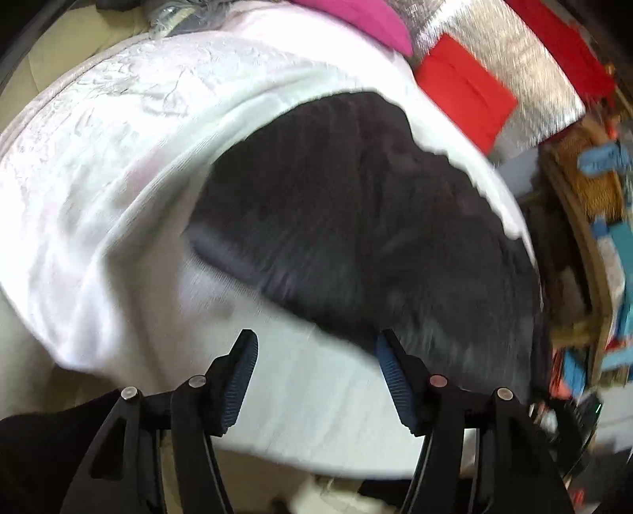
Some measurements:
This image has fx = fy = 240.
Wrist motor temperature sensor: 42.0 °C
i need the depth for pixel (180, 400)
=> 59 millimetres
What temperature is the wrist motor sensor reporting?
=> 42.0 °C
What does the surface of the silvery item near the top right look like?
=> It has a shiny, crinkled metallic texture.
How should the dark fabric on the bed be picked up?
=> Pinch a loose edge and lift gently.
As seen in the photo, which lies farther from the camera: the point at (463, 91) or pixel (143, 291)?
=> the point at (463, 91)
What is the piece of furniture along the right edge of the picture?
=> It looks like a wooden shelf with various items on it.
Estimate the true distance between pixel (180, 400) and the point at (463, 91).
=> 948 millimetres
